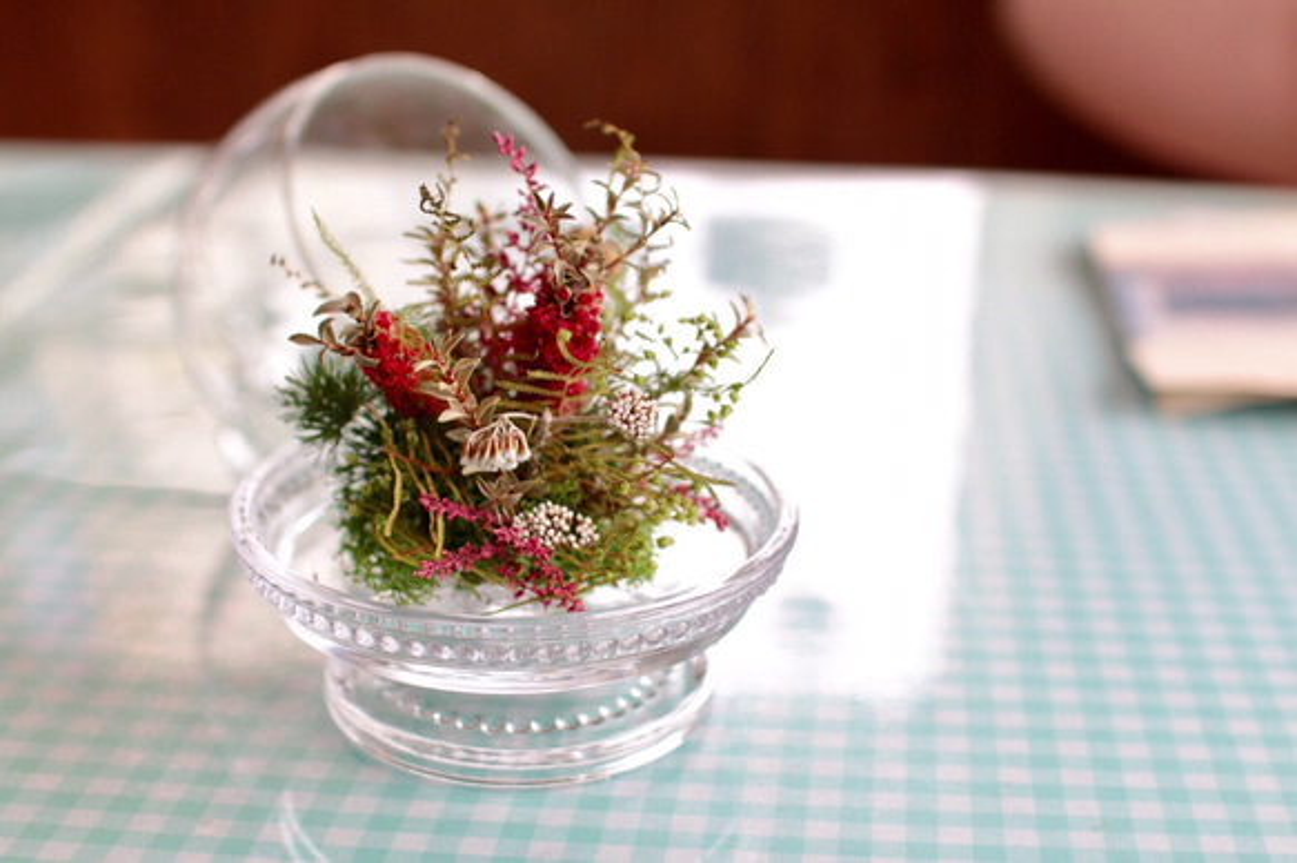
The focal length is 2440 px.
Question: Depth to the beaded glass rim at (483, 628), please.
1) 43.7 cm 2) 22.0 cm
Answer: 1

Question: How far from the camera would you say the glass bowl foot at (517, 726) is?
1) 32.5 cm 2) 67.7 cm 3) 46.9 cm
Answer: 3

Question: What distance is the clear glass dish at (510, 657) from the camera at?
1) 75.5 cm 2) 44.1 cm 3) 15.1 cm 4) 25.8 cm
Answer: 2

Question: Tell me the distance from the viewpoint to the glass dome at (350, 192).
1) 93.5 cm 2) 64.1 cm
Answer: 2

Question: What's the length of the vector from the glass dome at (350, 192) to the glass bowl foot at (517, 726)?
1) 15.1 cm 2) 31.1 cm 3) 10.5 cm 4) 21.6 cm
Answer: 4

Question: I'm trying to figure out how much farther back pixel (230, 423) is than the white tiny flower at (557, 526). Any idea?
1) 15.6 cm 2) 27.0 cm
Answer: 1

